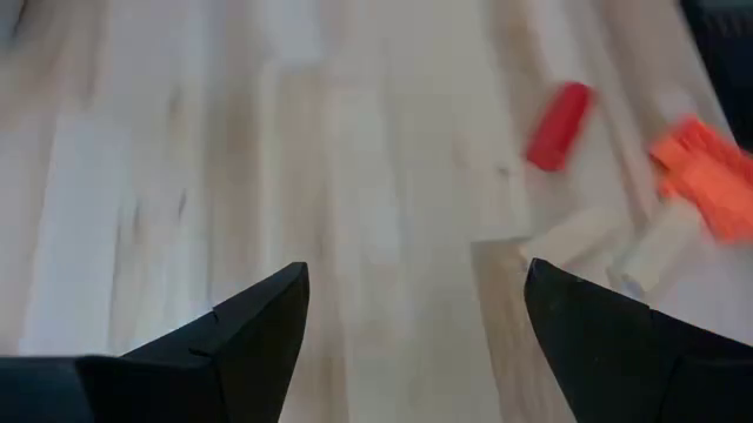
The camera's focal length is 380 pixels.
**Question:** How much approach distance remains between the fingertips and the red block?
**Answer:** 16.6 cm more.

**Question:** The red block right of the gripper?
**Answer:** Yes

**Question:** What direction, left or right, puts the gripper in line with the wooden bars?
**Answer:** I'm going with right.

**Question:** Determine how far the end effector tips are from the orange brick.
**Answer:** 26.1 cm.

**Question:** Distance the end effector must still advance to come level with the wooden bars?
**Answer:** Approx. 14.5 cm.

